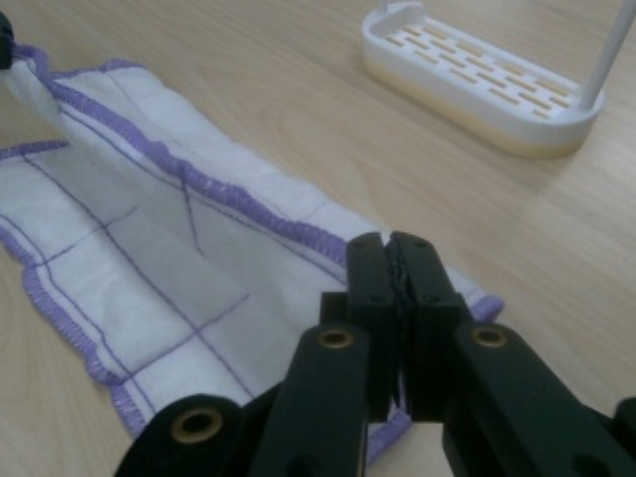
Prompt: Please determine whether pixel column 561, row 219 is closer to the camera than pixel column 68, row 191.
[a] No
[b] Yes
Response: b

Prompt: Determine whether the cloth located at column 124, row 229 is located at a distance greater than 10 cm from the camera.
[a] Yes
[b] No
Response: a

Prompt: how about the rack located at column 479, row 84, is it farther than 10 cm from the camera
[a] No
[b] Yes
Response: b

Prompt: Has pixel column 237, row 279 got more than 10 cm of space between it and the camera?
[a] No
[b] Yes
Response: b

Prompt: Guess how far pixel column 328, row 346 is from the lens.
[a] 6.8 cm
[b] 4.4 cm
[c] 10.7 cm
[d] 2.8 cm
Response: a

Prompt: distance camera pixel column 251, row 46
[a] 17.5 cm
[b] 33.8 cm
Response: b

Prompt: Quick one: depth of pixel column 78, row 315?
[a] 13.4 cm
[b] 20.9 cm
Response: b

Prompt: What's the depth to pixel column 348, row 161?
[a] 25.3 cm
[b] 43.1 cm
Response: a

